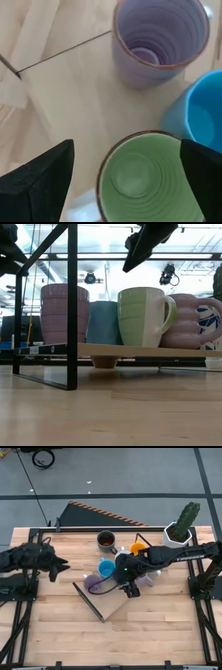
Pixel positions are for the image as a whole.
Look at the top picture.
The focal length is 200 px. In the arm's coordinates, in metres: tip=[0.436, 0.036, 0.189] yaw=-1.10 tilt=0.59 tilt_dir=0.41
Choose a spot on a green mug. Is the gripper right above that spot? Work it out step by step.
Green mug: at (146, 179)
Going straight down, the gripper lands at: (122, 149)
Error right in the image ~ 0.041 m
Error up in the image ~ -0.032 m
Image right, in the arm's axes = (cos(yaw), sin(yaw)) = (cos(-1.10), sin(-1.10)) = (0.454, -0.891)
Image up, in the arm's axes = (-sin(yaw), cos(yaw)) = (0.891, 0.454)
Move = error right * image right + error up * image up = 0.041 * (0.454, -0.891) + (-0.032) * (0.891, 0.454) = (-0.010, -0.051) m
Goal = tip + move = (0.436, 0.036) + (-0.010, -0.051) = (0.426, -0.015) m
Distance to move = sqrt((-0.010)**2 + (-0.051)**2) = 0.052 m
Lined up (within 0.02 m)? 0.052 >= 0.02, so no
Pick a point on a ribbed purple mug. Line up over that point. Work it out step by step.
Ribbed purple mug: at (162, 40)
Going straight down, the gripper lands at: (122, 149)
Error right in the image ~ 0.057 m
Error up in the image ~ 0.135 m
Image right, in the arm's axes = (cos(yaw), sin(yaw)) = (cos(-1.10), sin(-1.10)) = (0.454, -0.891)
Image up, in the arm's axes = (-sin(yaw), cos(yaw)) = (0.891, 0.454)
Move = error right * image right + error up * image up = 0.057 * (0.454, -0.891) + 0.135 * (0.891, 0.454) = (0.146, 0.011) m
Goal = tip + move = (0.436, 0.036) + (0.146, 0.011) = (0.582, 0.047) m
Distance to move = sqrt(0.146**2 + 0.011**2) = 0.146 m
Already lined up (within 0.02 m)? 0.146 >= 0.02, so no
